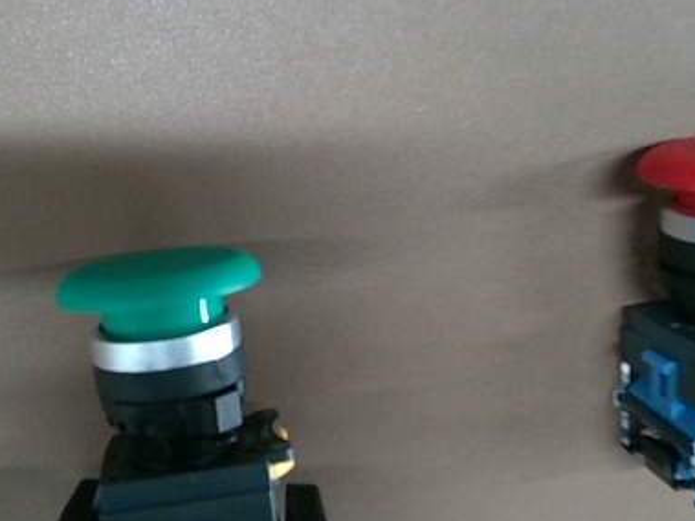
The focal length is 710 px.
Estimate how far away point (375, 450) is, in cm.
17.1
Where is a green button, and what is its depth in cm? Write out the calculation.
Location: (162, 292)
Edges: (63, 306), (256, 282)
Size in the image = √((256 − 63)² + (306 − 282)²) = 194 px
Physical size ≈ 3.7 cm
Depth = focal length × physical size ÷ size in the image = 710 × 3.7 ÷ 194 = 13.5 cm
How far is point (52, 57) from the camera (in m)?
0.142
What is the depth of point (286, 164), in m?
0.153
